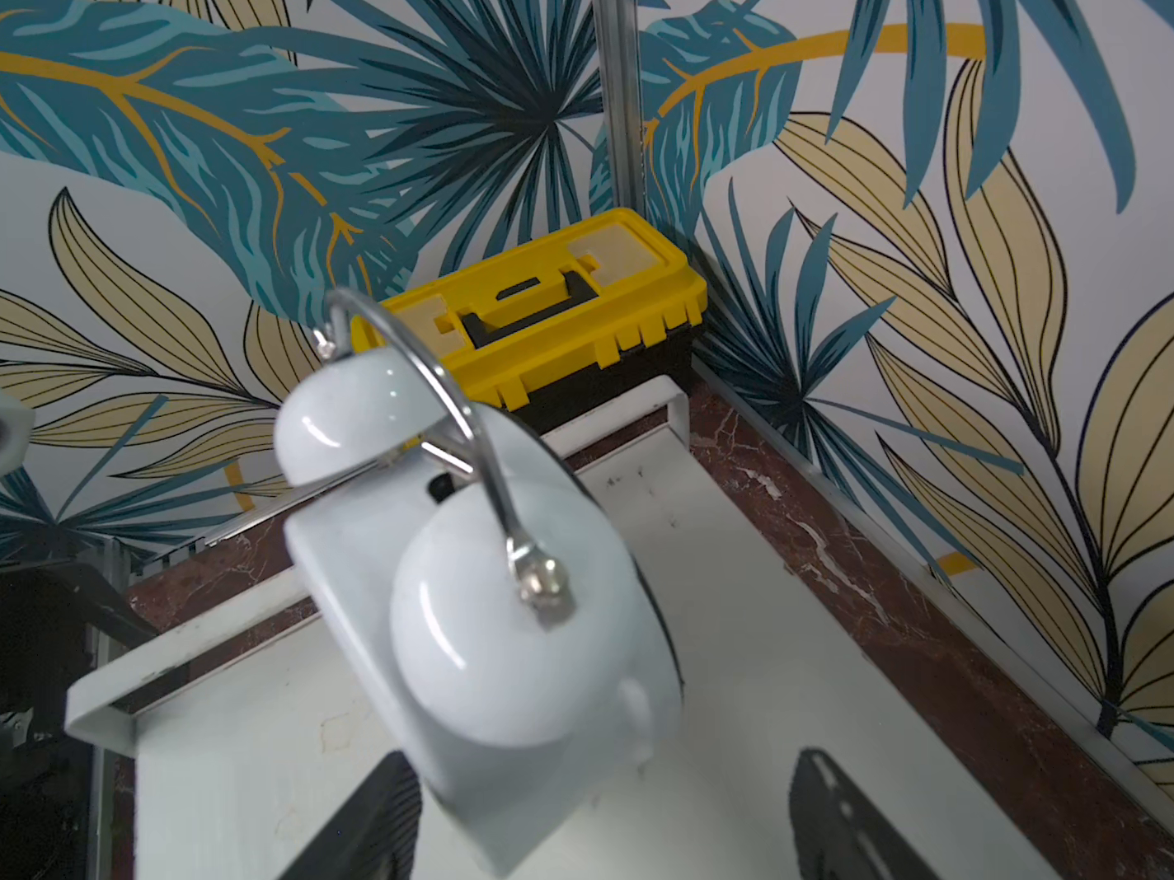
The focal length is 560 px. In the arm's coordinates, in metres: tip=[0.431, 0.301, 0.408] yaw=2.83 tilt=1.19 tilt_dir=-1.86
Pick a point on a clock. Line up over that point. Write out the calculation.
Clock: pixel (498, 625)
Going straight down, the gripper lands at: (617, 844)
Error right in the picture ≈ -0.013 m
Error up in the picture ≈ 0.012 m
Picture right, in the arm's axes = (cos(yaw), sin(yaw)) = (cos(2.83), sin(2.83)) = (-0.952, 0.307)
Picture up, in the arm's axes = (-sin(yaw), cos(yaw)) = (-0.307, -0.952)
Move = error right * picture right + error up * picture up = -0.013 * (-0.952, 0.307) + 0.012 * (-0.307, -0.952) = (0.009, -0.015) m
New position = tip + move = (0.431, 0.301) + (0.009, -0.015) = (0.440, 0.286) m
Distance to move = sqrt(0.009^2 + (-0.015)^2) = 0.017 m
Already lined up (within 0.02 m)? 0.017 < 0.02, so yes
